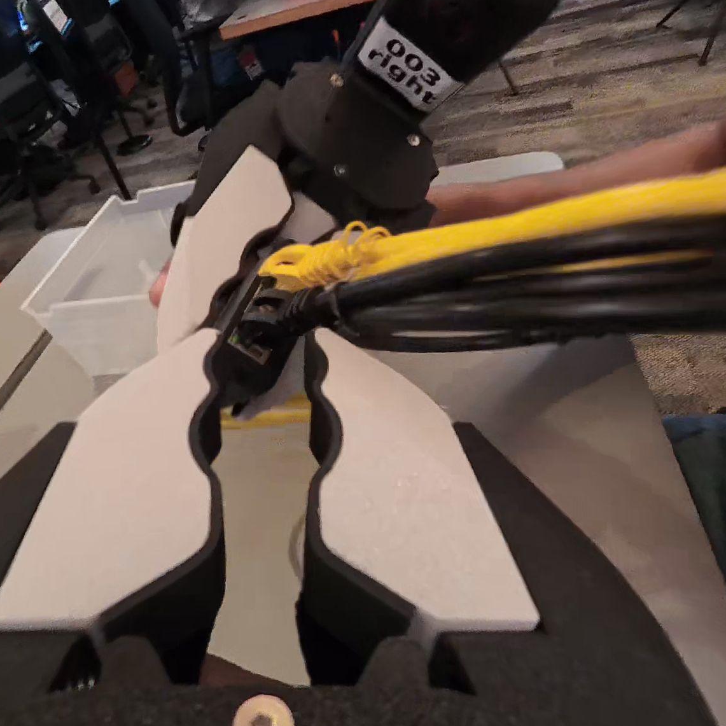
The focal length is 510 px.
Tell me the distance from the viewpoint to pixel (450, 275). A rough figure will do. I'd estimate 10 cm.
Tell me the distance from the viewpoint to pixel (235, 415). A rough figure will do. I'd estimate 17 cm.
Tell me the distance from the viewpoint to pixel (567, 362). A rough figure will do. I'd estimate 42 cm.
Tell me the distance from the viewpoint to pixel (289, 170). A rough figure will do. I'd estimate 20 cm.
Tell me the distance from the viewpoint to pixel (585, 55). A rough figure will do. I'd estimate 272 cm.
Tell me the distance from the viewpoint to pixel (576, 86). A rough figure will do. I'd estimate 247 cm.
